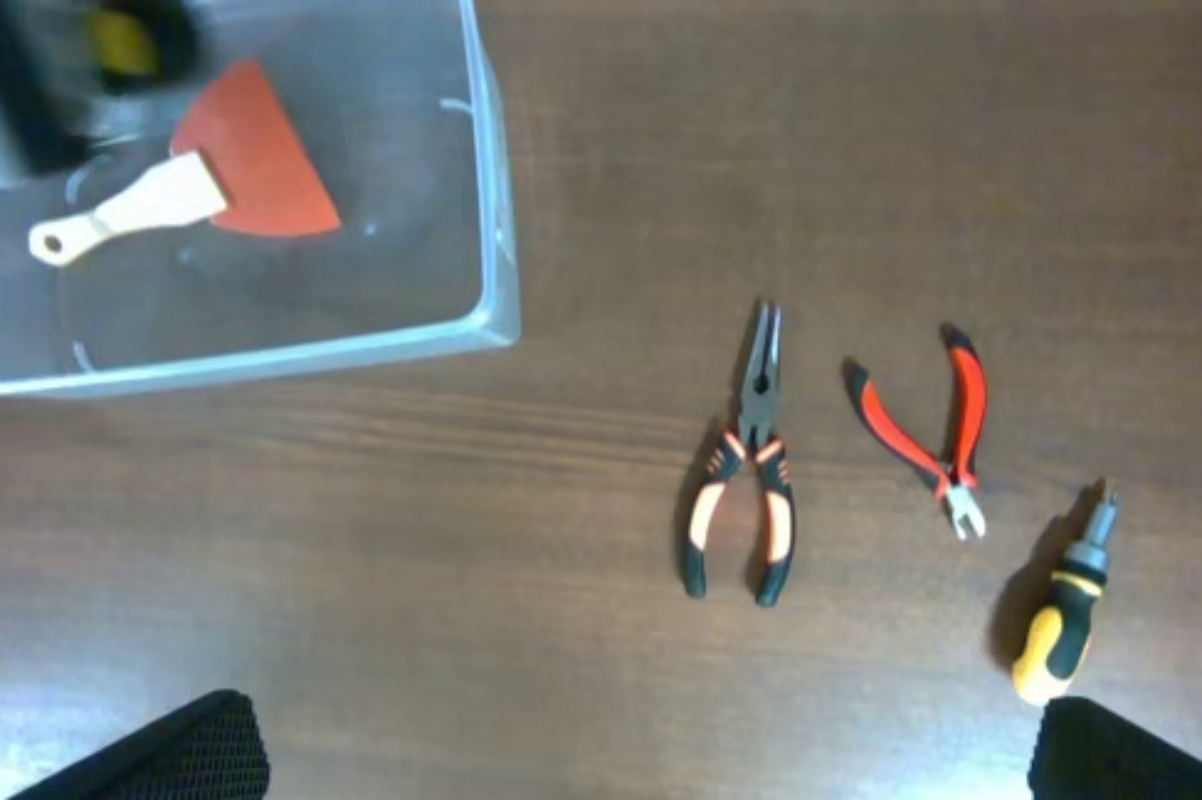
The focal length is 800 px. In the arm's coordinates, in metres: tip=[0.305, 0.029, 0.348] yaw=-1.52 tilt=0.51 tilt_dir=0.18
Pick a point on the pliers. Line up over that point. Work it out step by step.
Pliers: pixel (749, 435)
Where the gripper would land: (697, 555)
Gap right in the picture ≈ 0.029 m
Gap up in the picture ≈ 0.067 m
Picture right, in the arm's axes = (cos(yaw), sin(yaw)) = (cos(-1.52), sin(-1.52)) = (0.051, -0.999)
Picture up, in the arm's axes = (-sin(yaw), cos(yaw)) = (0.999, 0.051)
Move = gap right * picture right + gap up * picture up = 0.029 * (0.051, -0.999) + 0.067 * (0.999, 0.051) = (0.068, -0.026) m
Target = tip + move = (0.305, 0.029) + (0.068, -0.026) = (0.373, 0.003) m
Distance to move = sqrt(0.068^2 + (-0.026)^2) = 0.073 m
Lined up already (within 0.02 m)? 0.073 >= 0.02, so no
